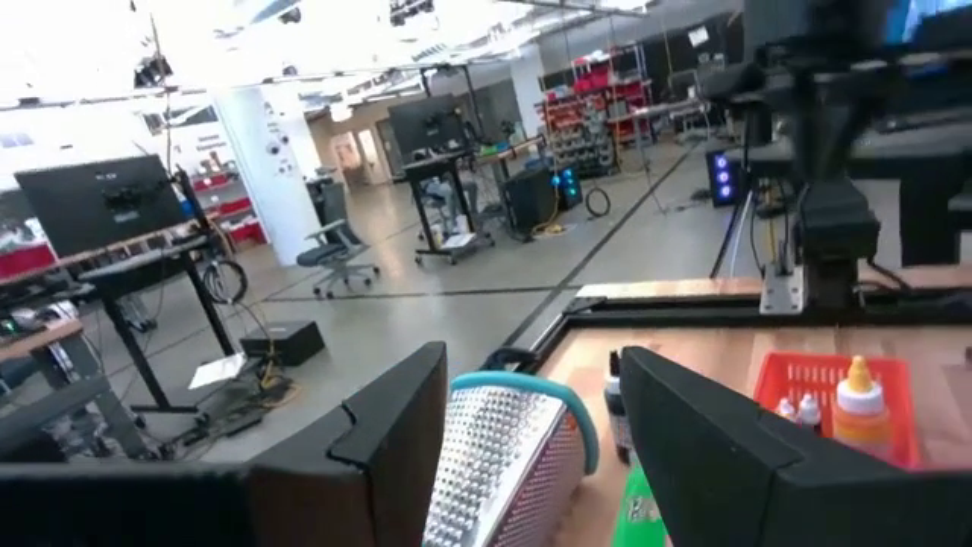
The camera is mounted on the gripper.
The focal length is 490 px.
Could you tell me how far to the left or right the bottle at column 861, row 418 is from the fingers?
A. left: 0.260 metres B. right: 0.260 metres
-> B.
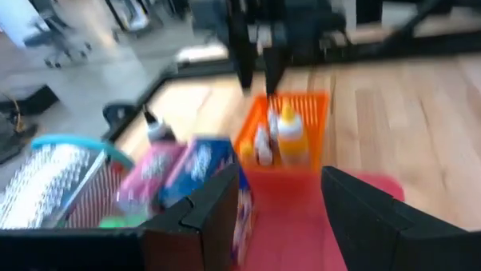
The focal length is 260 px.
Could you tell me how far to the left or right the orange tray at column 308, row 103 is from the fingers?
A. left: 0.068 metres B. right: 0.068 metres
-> B.
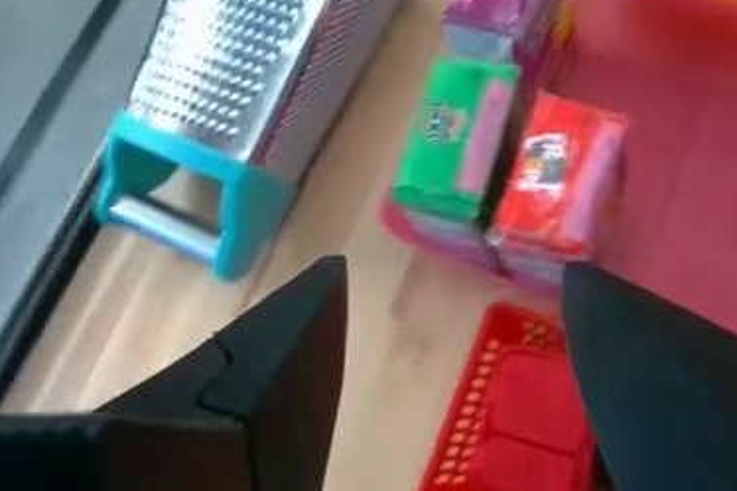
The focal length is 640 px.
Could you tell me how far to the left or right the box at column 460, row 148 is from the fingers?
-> Right: 0.017 metres
